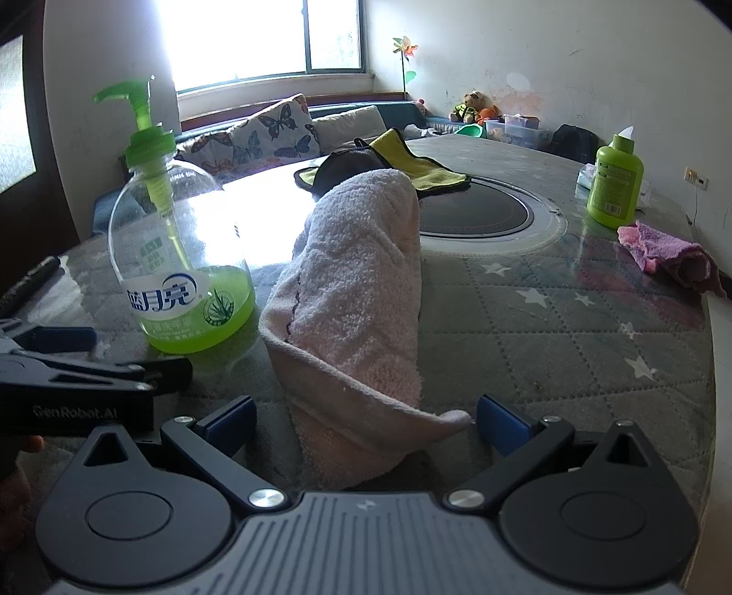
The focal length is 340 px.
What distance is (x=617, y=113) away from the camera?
1.48 m

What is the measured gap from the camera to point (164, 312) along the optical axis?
16.8 centimetres

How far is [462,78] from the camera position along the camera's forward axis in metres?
2.22

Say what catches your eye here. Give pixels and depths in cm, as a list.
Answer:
- towel [361,293]: 15.3 cm

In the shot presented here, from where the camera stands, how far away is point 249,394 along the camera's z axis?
0.17m

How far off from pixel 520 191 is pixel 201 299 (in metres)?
0.47

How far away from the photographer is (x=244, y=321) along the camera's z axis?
21.1 cm

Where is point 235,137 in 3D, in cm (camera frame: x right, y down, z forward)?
(-73.2, -100.3, 160.8)

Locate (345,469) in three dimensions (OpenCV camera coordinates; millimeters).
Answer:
(-8, 55, 114)

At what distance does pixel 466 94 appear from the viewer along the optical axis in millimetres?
2298

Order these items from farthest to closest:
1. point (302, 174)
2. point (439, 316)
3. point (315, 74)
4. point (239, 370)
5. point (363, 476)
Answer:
point (315, 74) > point (302, 174) > point (439, 316) > point (239, 370) > point (363, 476)

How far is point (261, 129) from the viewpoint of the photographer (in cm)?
168.7

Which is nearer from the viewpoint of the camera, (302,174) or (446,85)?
(302,174)

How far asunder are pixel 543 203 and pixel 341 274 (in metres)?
0.38

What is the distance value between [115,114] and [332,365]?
6.712 feet

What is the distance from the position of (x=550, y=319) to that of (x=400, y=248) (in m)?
0.12

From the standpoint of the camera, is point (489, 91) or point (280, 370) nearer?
point (280, 370)

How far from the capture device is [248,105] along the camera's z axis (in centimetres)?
200.1
